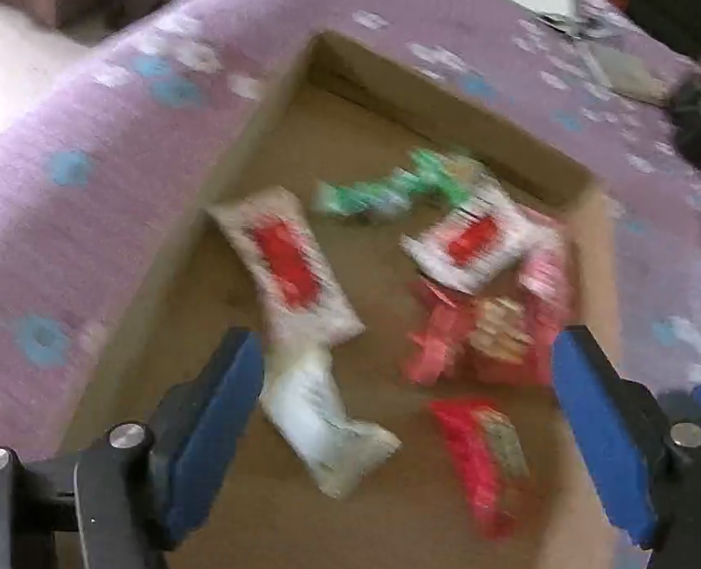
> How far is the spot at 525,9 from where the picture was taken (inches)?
18.3 inches
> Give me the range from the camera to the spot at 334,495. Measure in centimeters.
18.4 centimeters
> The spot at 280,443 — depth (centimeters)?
18.8 centimeters
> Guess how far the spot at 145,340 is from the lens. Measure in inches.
7.3 inches
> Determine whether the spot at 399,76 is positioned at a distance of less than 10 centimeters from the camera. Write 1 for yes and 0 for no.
0
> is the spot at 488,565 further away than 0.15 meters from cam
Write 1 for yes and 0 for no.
1
